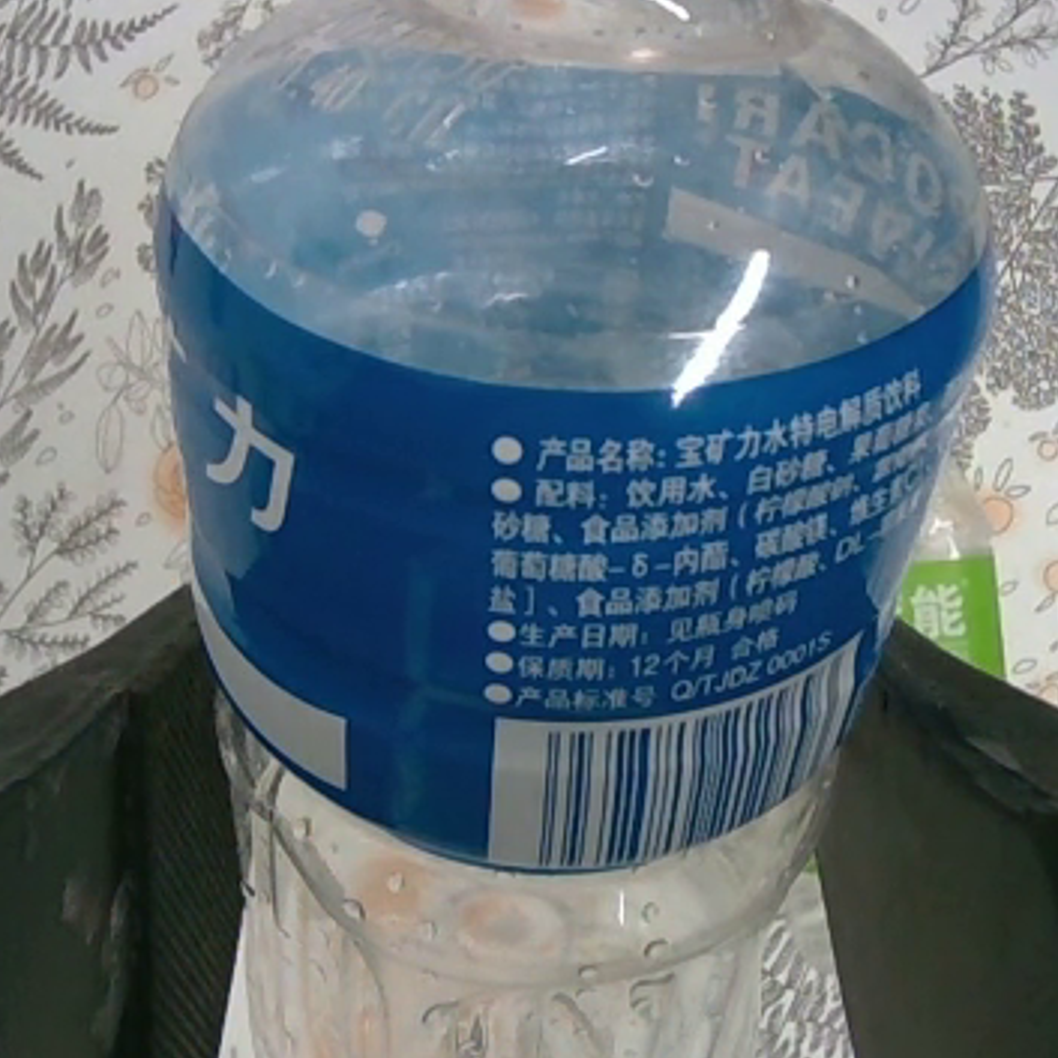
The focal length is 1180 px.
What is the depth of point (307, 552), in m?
0.07
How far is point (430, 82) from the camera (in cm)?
7.5
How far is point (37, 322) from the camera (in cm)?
36.2
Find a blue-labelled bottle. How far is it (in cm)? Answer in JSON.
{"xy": [573, 253], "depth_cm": 6.8}
